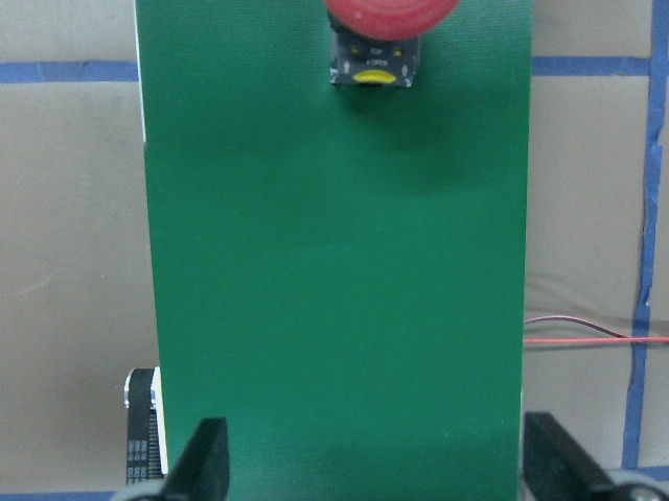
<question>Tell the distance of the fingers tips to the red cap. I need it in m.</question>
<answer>0.124 m</answer>
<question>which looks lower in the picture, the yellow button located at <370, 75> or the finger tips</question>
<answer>The finger tips</answer>
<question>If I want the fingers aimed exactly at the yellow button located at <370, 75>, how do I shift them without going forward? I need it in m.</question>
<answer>Left 0.001 m / up 0.117 m</answer>
